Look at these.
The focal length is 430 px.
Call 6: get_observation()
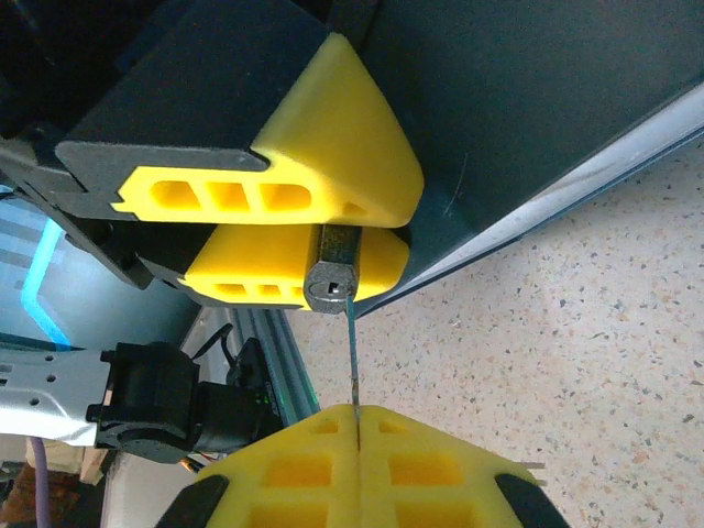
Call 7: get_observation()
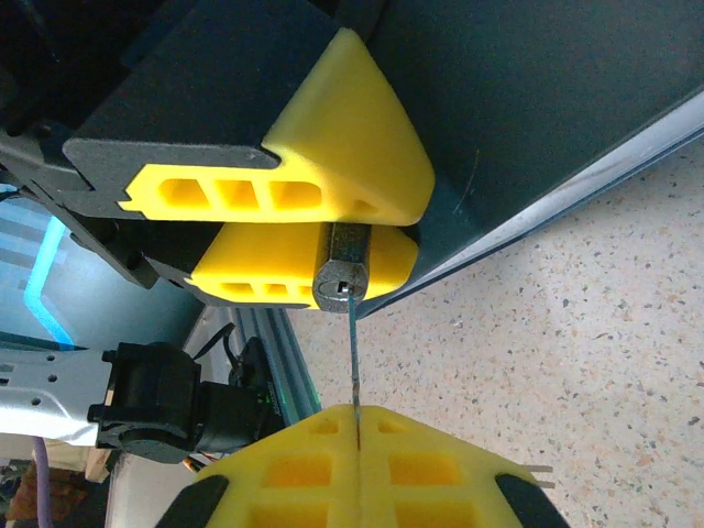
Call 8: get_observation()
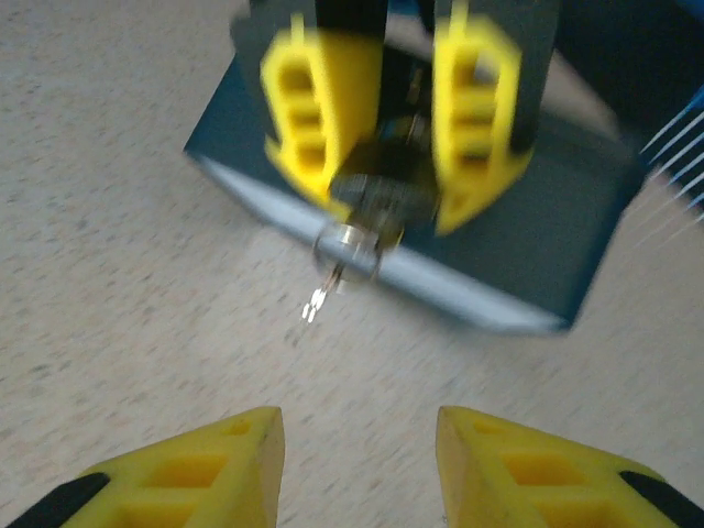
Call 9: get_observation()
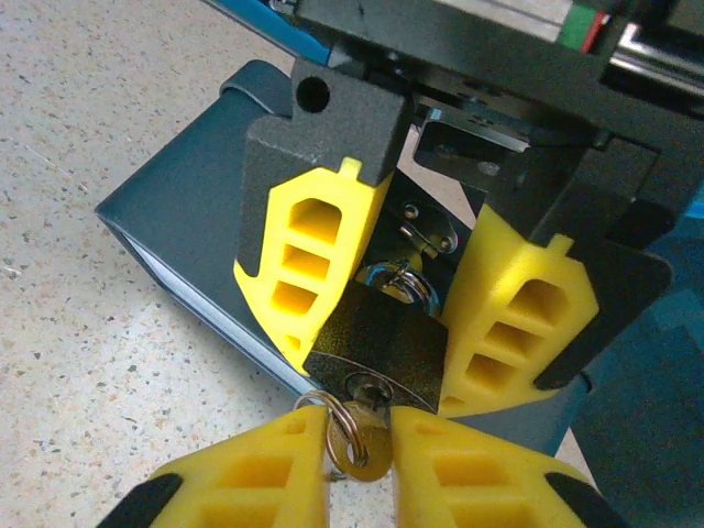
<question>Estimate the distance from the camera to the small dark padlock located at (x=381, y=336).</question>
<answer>96 mm</answer>
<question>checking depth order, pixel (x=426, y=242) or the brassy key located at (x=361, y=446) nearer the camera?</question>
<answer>the brassy key located at (x=361, y=446)</answer>
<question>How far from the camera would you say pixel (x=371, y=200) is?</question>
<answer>77 mm</answer>
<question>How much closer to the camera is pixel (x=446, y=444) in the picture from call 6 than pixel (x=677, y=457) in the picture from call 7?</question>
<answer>93 mm</answer>
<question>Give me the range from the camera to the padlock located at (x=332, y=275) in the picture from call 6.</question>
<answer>103 mm</answer>
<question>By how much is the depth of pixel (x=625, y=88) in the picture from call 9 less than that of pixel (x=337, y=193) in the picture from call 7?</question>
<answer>29 mm</answer>
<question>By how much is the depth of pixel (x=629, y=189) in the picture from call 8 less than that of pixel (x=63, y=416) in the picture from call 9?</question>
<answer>28 mm</answer>
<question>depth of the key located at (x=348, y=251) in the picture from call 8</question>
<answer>123 mm</answer>
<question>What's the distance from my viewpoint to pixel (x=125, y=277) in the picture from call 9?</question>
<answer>233 mm</answer>
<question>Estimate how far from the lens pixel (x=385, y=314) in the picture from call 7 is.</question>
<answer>335 mm</answer>
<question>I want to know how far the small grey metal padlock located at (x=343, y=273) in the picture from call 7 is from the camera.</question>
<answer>102 mm</answer>
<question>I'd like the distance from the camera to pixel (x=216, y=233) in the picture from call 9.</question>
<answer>143 mm</answer>
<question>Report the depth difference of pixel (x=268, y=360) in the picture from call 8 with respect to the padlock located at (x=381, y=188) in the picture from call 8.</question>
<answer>121 mm</answer>
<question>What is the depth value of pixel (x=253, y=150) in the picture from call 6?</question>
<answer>78 mm</answer>
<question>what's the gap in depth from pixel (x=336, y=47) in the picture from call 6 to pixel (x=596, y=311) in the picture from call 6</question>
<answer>121 mm</answer>
